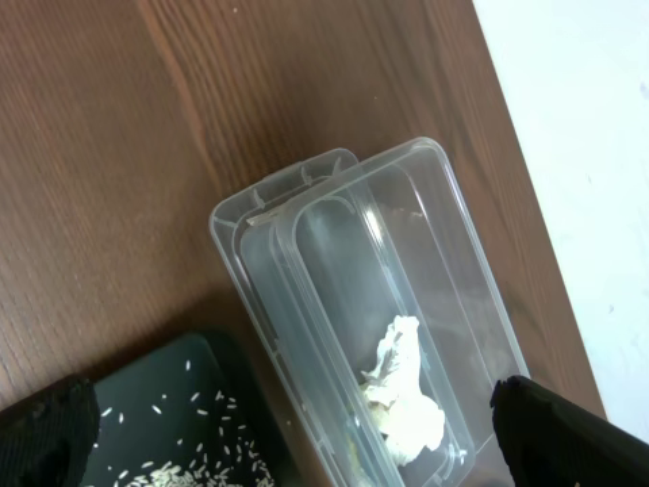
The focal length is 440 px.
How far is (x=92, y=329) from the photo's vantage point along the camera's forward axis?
0.884 ft

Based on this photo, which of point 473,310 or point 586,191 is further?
point 586,191

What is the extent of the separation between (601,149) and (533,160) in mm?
70

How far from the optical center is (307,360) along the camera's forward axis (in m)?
0.314

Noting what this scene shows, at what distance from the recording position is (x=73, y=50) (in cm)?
27.3

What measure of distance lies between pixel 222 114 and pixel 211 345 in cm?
17.1

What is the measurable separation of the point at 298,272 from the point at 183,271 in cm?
11.0

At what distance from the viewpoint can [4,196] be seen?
248 millimetres

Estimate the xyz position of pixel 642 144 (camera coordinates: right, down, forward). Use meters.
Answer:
(0.296, -0.093, 0.427)

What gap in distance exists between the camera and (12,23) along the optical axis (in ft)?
0.835

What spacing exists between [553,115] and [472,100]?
0.279ft

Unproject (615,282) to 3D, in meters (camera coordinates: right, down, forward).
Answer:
(0.319, 0.042, 0.500)

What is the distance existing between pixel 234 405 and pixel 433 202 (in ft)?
0.669

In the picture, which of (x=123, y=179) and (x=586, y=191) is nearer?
(x=123, y=179)

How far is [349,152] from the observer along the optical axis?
0.385 metres

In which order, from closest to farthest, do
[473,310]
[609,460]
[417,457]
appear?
[609,460]
[473,310]
[417,457]

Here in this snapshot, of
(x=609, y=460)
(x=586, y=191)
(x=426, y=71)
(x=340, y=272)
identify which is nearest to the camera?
(x=609, y=460)

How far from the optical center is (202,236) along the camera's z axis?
0.312m

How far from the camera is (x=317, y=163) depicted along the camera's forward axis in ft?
1.197

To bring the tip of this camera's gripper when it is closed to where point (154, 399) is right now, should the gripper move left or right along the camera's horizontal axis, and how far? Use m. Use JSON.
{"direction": "left", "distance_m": 0.105}

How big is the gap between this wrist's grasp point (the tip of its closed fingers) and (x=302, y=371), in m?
0.241

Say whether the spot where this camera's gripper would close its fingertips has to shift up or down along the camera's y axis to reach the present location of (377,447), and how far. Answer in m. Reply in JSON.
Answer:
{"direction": "down", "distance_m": 0.093}

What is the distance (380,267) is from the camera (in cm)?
38.7

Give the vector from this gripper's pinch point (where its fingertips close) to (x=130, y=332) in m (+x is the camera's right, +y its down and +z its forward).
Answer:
(-0.121, 0.025, 0.187)

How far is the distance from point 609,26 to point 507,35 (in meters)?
0.095

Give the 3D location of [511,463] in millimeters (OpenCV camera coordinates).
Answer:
(38, 45, 91)

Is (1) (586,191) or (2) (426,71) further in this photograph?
(1) (586,191)
